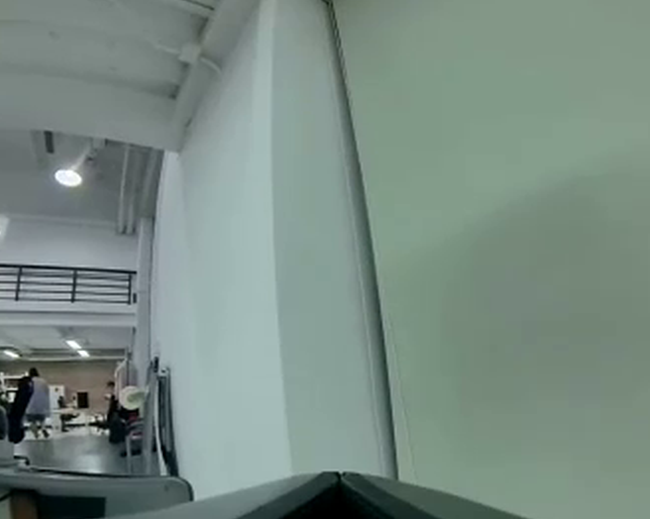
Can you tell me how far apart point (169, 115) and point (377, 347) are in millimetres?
1727

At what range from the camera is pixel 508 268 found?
35.3 centimetres

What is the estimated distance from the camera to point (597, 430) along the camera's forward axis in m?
0.211

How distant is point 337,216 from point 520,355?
0.395 meters

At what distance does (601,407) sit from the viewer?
21.7 cm

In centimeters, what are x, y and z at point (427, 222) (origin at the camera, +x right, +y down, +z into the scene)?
(16.4, -6.4, 48.1)

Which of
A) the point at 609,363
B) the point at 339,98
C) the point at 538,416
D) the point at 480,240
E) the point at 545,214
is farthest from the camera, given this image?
the point at 339,98

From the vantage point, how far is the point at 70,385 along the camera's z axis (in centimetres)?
505.6

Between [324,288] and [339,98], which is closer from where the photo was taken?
[324,288]

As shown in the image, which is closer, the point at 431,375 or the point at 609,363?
the point at 609,363

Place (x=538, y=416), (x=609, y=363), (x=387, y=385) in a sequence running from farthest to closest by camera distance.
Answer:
(x=387, y=385) → (x=538, y=416) → (x=609, y=363)

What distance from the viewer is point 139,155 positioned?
4171 mm

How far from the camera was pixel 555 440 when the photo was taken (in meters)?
0.243

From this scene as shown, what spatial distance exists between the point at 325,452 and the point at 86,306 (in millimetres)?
6007

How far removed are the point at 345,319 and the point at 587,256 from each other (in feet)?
1.202

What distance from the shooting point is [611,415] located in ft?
0.676

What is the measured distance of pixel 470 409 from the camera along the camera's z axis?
0.343m

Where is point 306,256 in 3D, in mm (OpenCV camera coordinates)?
(-31, -5, 503)

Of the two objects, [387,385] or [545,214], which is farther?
[387,385]

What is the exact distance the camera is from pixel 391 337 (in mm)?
490

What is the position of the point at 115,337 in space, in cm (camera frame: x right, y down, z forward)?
(-428.1, 137.7, 531.6)

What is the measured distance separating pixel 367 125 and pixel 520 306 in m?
0.494

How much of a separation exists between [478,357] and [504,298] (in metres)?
0.087
